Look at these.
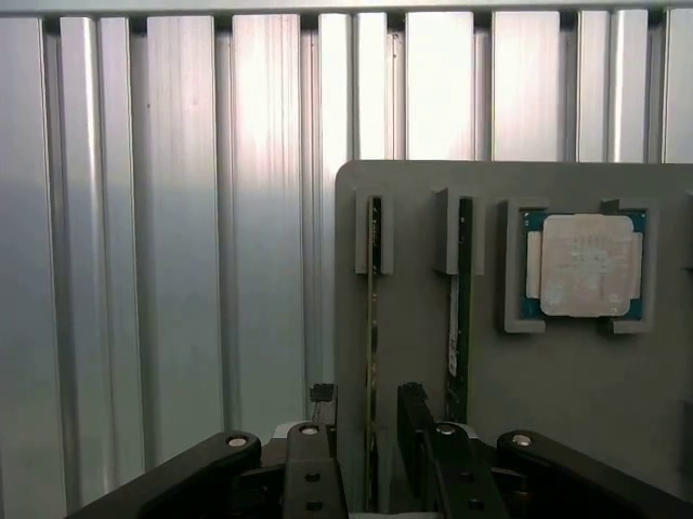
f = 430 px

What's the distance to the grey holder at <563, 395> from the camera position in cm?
19.4 cm

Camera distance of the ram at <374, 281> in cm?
17.6 cm

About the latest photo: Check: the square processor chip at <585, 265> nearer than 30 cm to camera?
Yep

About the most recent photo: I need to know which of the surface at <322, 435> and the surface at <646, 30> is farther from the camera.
The surface at <646, 30>

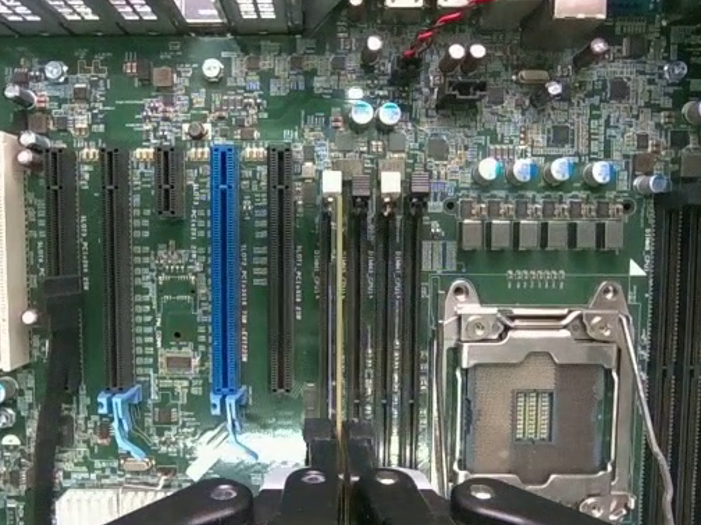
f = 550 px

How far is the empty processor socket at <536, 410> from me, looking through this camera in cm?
21.1 cm

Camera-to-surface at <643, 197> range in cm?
21.2 cm

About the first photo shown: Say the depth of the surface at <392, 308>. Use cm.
19.3 cm

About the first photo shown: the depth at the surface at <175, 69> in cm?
19.7 cm

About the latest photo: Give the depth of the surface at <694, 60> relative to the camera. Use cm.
21.1 cm

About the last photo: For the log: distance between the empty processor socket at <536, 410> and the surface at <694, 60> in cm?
14.3 cm

